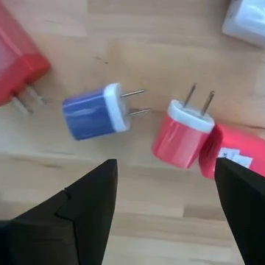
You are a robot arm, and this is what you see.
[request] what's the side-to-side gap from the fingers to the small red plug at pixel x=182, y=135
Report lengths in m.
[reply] 0.010m right
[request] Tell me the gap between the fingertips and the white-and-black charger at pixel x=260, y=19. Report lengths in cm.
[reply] ~9.1cm
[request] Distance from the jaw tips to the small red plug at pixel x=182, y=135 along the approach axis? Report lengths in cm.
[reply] ~4.2cm
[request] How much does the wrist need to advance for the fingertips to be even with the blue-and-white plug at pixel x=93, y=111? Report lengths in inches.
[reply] ~1.6in
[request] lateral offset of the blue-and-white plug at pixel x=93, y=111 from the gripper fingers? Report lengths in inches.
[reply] 1.7in left
